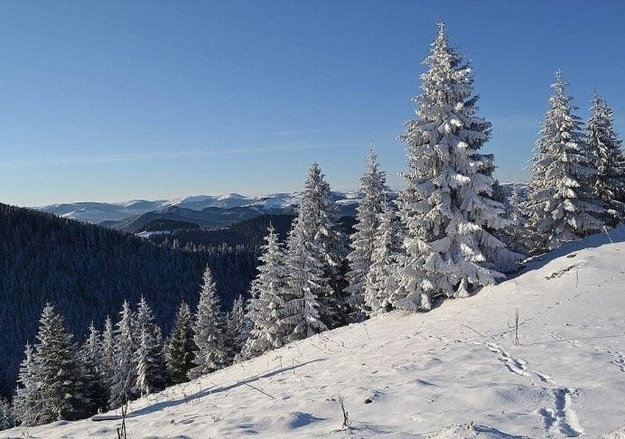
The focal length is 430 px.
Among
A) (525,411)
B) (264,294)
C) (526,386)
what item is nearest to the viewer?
(525,411)

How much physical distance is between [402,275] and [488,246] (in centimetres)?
429

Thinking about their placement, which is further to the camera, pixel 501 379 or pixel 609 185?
pixel 609 185

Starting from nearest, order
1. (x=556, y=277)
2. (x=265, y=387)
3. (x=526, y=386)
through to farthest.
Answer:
(x=526, y=386), (x=265, y=387), (x=556, y=277)

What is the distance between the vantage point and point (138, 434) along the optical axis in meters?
7.57

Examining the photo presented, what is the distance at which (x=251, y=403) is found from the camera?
29.6 ft

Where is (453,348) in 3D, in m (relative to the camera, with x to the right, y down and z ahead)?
(3.64, 3.31, 10.98)

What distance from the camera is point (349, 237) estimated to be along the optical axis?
3144 centimetres

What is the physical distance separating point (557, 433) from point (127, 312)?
48.2m

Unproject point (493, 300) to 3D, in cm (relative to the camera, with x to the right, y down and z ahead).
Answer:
(714, 319, 1680)

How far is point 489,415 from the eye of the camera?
6.05 m

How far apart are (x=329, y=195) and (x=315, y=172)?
6.56ft

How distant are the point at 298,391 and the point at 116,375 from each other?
144 ft

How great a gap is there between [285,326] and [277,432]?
77.6 feet

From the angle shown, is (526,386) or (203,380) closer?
(526,386)

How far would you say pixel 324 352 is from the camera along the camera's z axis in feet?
50.9

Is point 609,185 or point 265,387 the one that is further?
point 609,185

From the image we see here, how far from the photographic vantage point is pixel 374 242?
29188 millimetres

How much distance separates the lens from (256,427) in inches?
272

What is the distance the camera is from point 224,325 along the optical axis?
45.7m

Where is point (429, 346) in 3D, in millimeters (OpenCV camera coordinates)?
(3246, 3521, 11828)

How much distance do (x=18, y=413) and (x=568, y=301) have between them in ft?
180

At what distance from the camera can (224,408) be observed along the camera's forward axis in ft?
28.9
